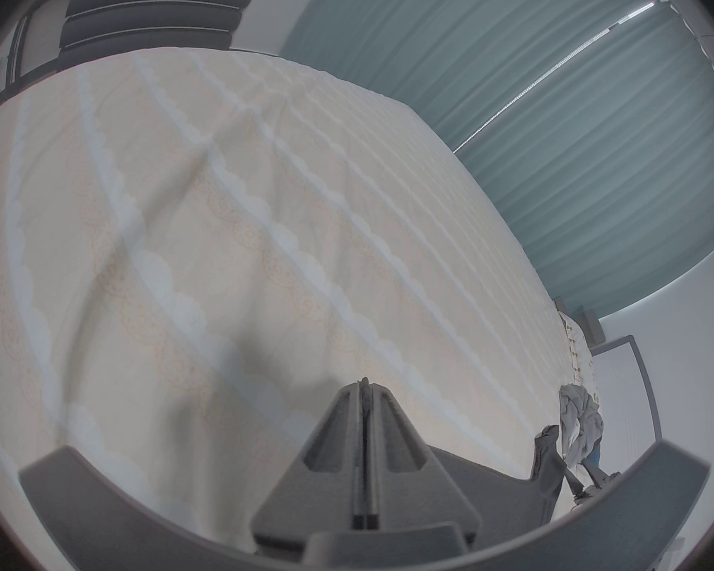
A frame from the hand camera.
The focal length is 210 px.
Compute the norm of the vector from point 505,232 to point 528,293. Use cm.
Close to 30.8 centimeters.
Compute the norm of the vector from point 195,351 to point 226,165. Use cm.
Close to 13.4 centimeters.
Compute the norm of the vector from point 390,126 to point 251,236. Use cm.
Close to 49.8 centimeters.
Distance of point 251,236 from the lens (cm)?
Maybe 12.8 centimeters.
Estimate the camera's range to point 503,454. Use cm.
Point 503,454 sits about 18.6 centimeters away.
